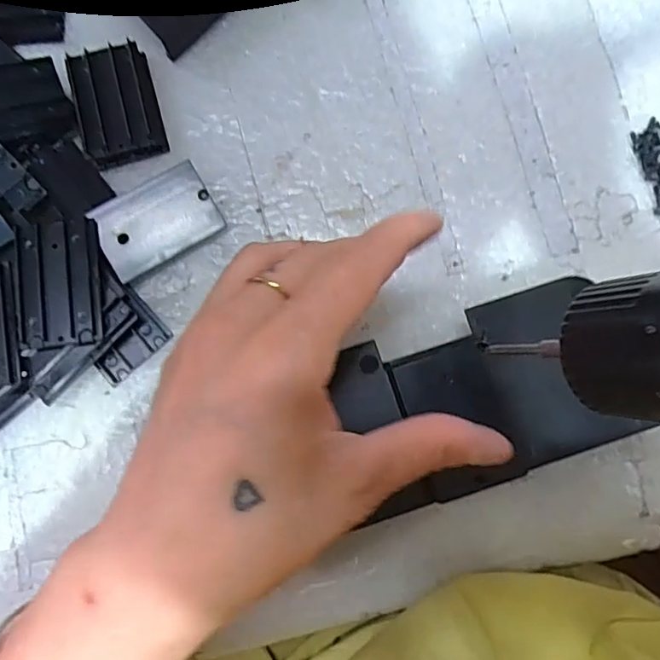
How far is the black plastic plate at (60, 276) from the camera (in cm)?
25.6
